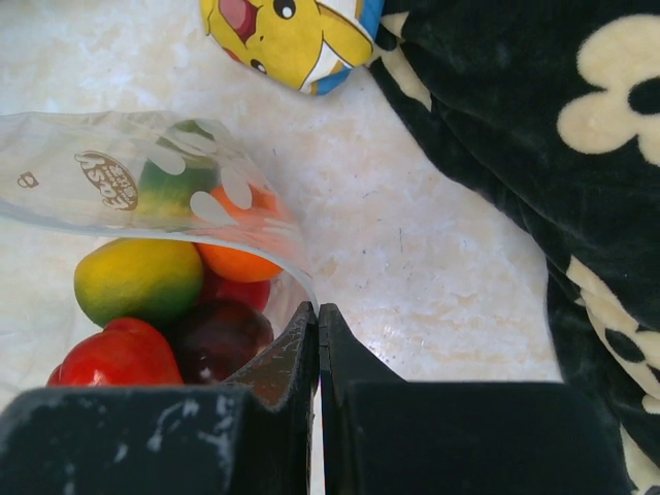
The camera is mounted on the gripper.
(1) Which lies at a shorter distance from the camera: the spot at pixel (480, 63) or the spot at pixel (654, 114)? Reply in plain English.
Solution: Of the two, the spot at pixel (480, 63) and the spot at pixel (654, 114), the one nearest the camera is the spot at pixel (654, 114).
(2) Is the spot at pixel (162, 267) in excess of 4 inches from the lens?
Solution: yes
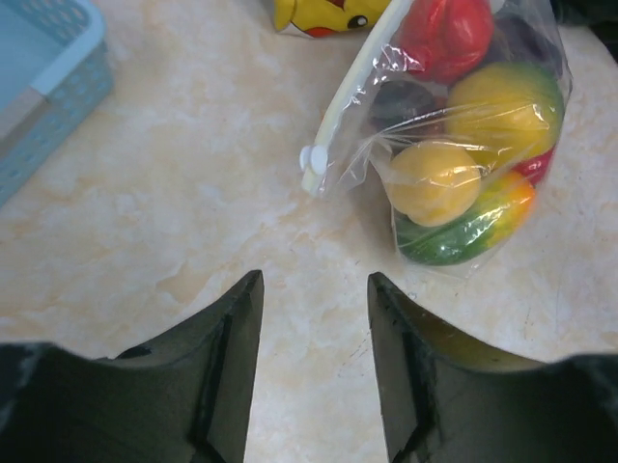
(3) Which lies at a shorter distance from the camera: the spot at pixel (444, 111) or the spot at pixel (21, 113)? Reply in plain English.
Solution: Of the two, the spot at pixel (444, 111) and the spot at pixel (21, 113), the one nearest the camera is the spot at pixel (21, 113).
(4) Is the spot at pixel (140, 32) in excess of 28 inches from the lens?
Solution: no
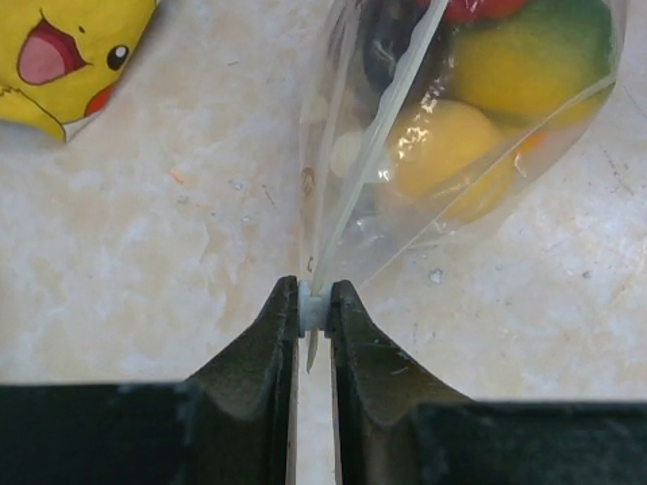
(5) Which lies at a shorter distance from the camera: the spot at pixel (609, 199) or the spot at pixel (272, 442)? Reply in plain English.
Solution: Of the two, the spot at pixel (609, 199) and the spot at pixel (272, 442), the one nearest the camera is the spot at pixel (272, 442).
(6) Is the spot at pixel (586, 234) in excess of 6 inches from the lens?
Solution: yes
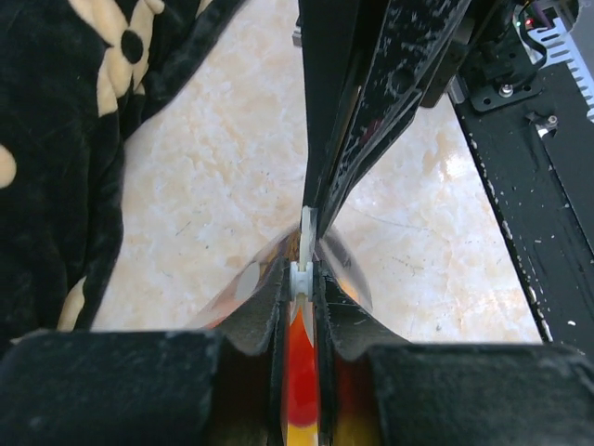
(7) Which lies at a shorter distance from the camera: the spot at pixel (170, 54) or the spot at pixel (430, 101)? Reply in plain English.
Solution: Of the two, the spot at pixel (170, 54) and the spot at pixel (430, 101), the one nearest the camera is the spot at pixel (430, 101).
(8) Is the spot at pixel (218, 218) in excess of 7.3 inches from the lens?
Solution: yes
